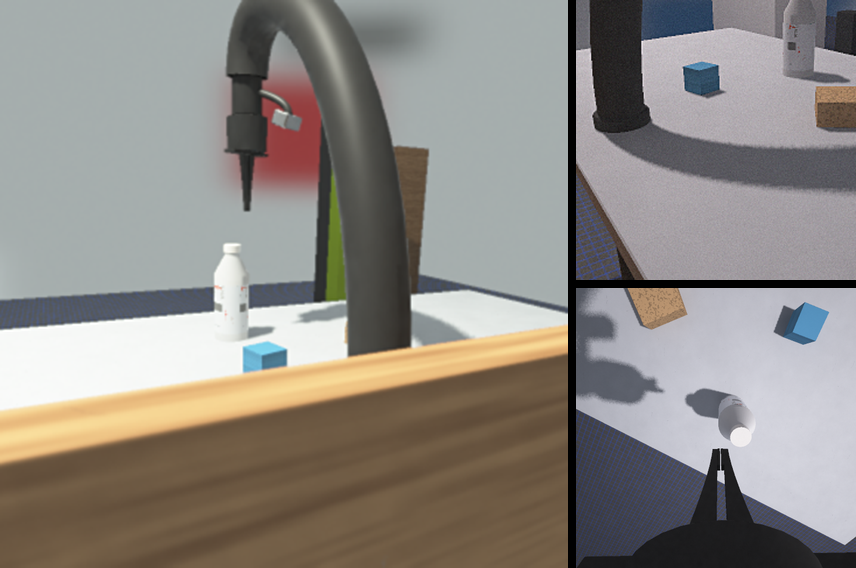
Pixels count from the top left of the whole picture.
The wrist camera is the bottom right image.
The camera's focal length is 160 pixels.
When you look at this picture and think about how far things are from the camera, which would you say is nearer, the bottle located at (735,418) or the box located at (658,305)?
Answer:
The bottle.
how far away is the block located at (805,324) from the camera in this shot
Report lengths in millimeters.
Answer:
Roughly 286 millimeters.
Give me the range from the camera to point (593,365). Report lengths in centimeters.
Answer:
Roughly 36.5 centimeters.
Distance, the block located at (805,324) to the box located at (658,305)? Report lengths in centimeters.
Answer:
Roughly 26.8 centimeters.
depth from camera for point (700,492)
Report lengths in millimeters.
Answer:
Roughly 1445 millimeters.
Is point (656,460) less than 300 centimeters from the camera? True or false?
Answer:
True.
